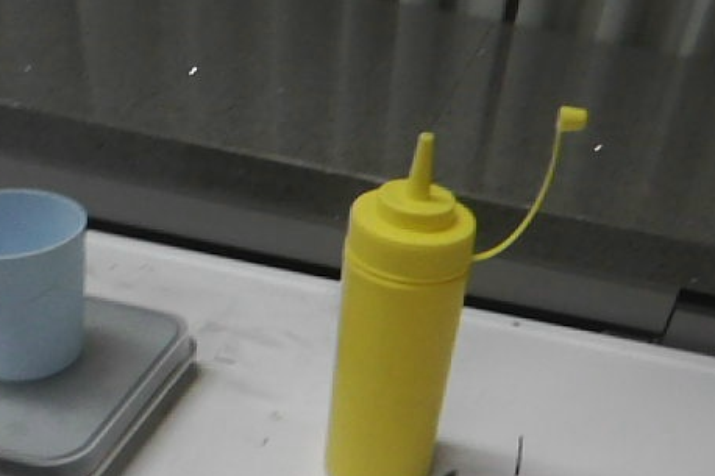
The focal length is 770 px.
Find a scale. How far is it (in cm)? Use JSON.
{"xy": [53, 426], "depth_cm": 40.1}
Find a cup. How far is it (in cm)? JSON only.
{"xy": [13, 283], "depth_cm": 37.8}
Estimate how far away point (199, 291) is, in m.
0.59
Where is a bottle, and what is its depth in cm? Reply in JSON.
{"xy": [391, 339], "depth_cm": 37.1}
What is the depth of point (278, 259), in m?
0.64
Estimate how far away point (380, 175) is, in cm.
58.1
